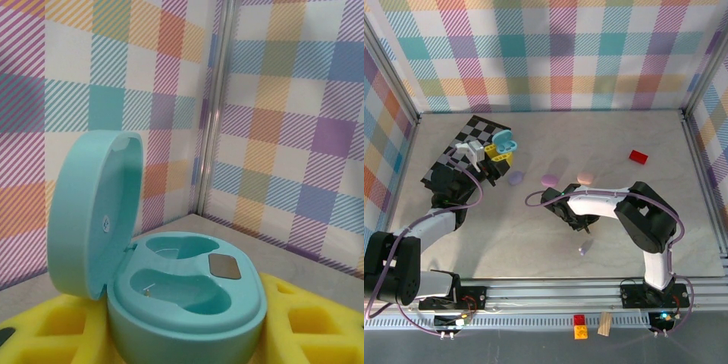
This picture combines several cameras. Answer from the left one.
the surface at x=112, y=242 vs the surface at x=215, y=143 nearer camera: The surface at x=112, y=242.
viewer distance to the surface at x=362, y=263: 729 mm.
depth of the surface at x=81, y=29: 513 mm.
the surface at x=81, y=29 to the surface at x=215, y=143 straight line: 512 mm.
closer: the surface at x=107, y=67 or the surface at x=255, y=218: The surface at x=107, y=67.
